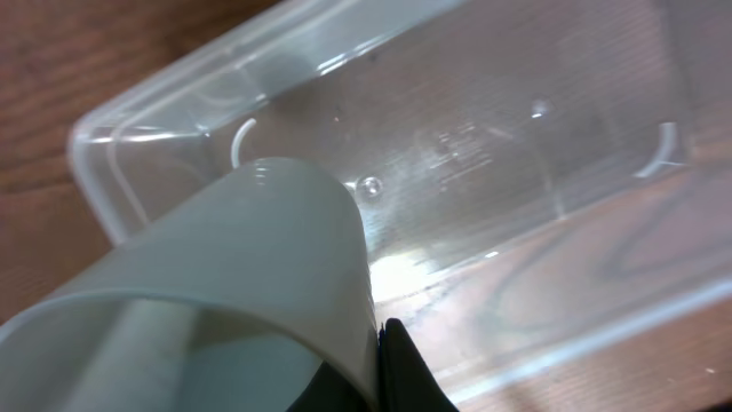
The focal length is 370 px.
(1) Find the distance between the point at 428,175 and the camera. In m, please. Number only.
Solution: 0.244
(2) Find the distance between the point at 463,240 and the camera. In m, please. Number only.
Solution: 0.257
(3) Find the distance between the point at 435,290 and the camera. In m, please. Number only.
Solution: 0.266
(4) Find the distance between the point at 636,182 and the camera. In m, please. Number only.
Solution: 0.250
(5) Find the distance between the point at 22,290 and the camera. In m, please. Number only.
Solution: 0.257
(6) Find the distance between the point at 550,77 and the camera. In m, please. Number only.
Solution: 0.230
